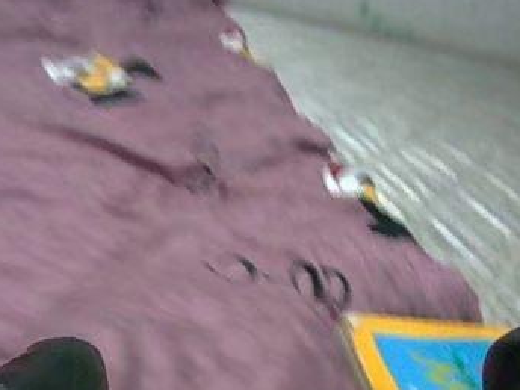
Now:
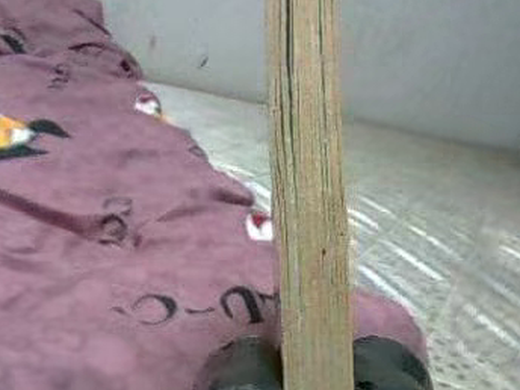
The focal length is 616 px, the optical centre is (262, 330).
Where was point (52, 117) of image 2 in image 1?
[144, 56]
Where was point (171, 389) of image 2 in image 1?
[256, 342]
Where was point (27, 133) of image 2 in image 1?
[124, 77]
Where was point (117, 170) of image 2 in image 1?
[204, 114]
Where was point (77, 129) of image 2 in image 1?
[168, 69]
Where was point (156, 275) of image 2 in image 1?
[243, 233]
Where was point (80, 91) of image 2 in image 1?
[170, 25]
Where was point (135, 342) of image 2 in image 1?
[227, 302]
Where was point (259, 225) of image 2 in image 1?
[337, 178]
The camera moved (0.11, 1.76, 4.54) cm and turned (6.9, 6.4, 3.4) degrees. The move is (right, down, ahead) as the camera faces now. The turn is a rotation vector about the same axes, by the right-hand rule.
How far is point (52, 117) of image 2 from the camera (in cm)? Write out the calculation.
In image 1: (144, 56)
Lens distortion: small
With the camera's turn undone = (144, 56) rotated by (-6.9, -6.4, -3.4) degrees = (64, 144)
Shift in y = 144 - 117 = 27 px
Pixels from centre = 144 - 330 = -186 px
Depth = (focal length * move down - pixels from centre * move ahead) / shift = (616 * 1.76 - (-186) * 4.54) / 27 = (1084.16 - (-844.44)) / 27 = 1928.6 / 27 = 71.4 cm
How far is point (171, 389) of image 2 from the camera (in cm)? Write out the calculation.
In image 1: (256, 342)
Lens distortion: small
With the camera's turn undone = (256, 342) rotated by (-6.9, -6.4, -3.4) degrees = (189, 420)
Shift in y = 420 - 389 = 31 px
Pixels from centre = 420 - 330 = 90 px
Depth = (focal length * move down - pixels from centre * move ahead) / shift = (616 * 1.76 - 90 * 4.54) / 31 = (1084.16 - 408.6) / 31 = 675.56 / 31 = 21.8 cm
